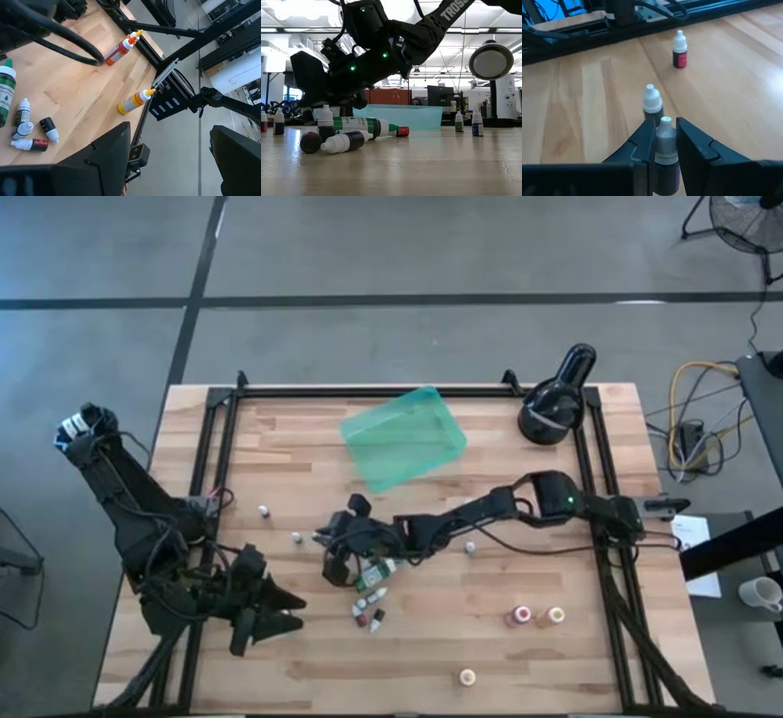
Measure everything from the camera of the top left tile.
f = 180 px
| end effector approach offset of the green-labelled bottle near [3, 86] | 15.3 centimeters |
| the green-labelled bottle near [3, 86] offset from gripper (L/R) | 23.8 centimeters to the left |
